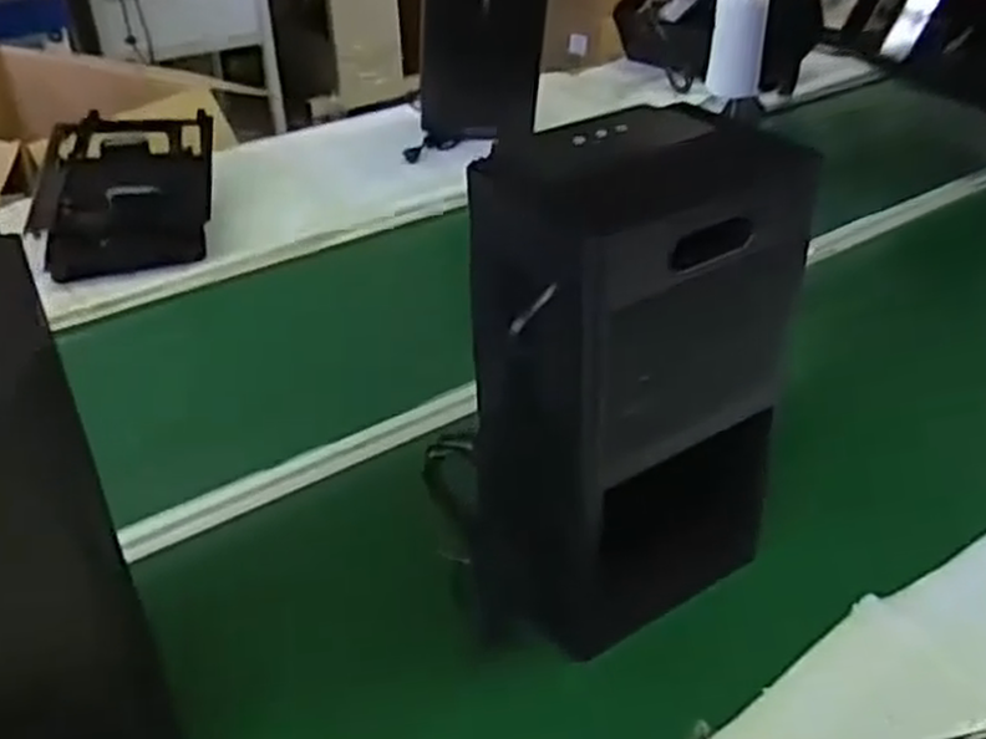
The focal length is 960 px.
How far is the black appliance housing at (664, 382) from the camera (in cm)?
67.8
